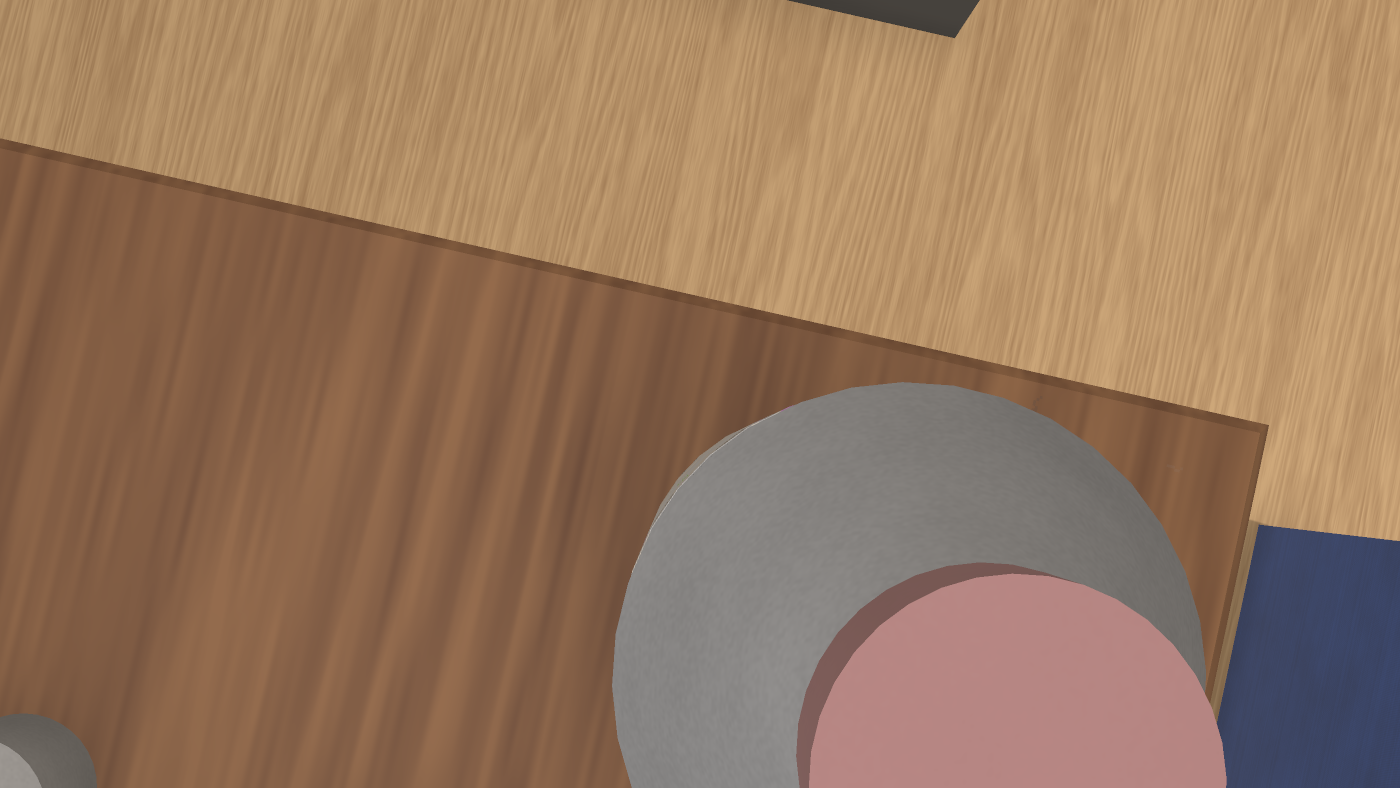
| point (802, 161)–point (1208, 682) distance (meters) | 0.81 |
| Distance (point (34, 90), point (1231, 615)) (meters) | 0.84 |
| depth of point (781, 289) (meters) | 1.09 |
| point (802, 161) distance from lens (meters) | 1.09 |
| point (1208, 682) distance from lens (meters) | 0.31 |
